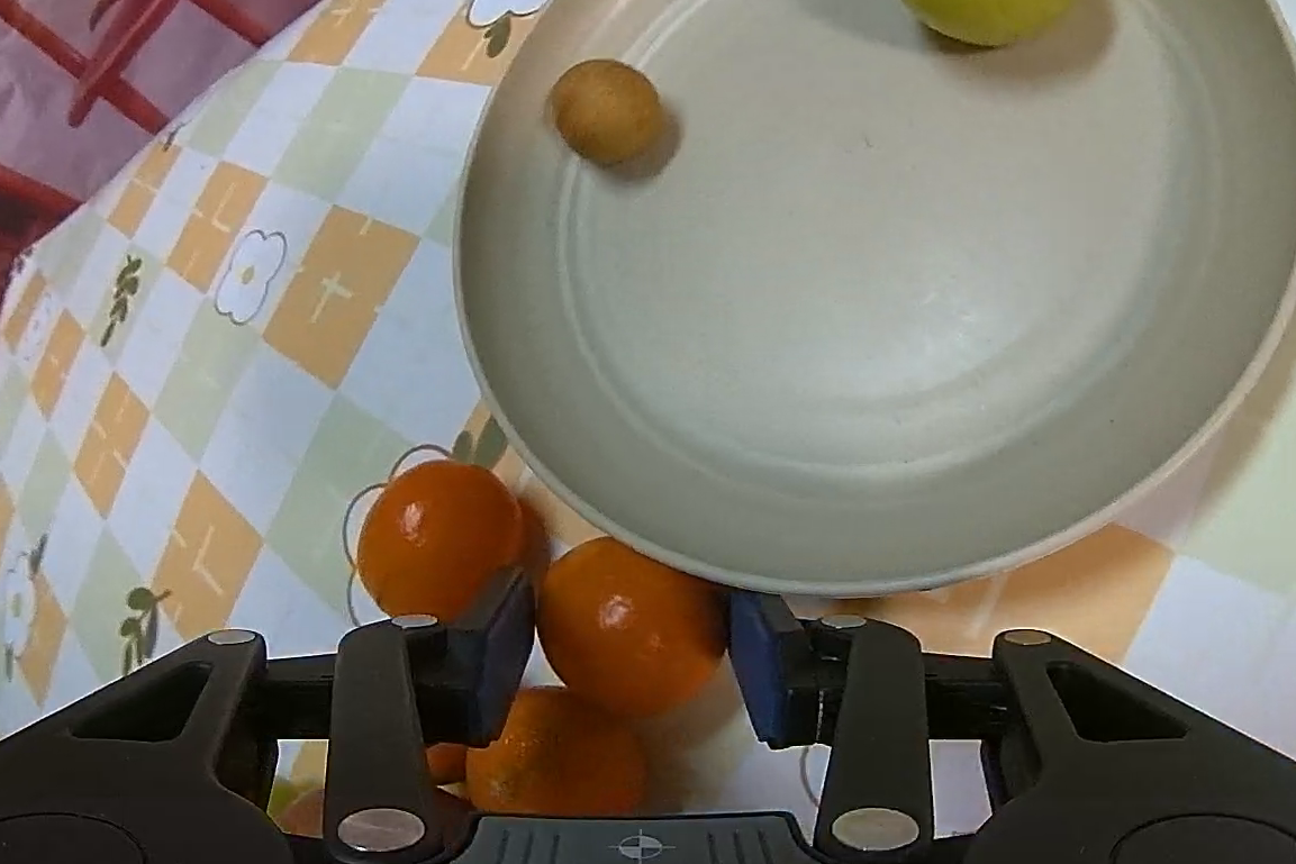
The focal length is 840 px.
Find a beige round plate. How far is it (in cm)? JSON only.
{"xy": [915, 305], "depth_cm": 16.7}
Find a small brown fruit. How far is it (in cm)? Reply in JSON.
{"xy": [609, 117], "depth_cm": 19.6}
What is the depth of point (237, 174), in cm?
33.4
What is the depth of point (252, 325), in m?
0.29
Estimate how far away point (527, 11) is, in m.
0.27
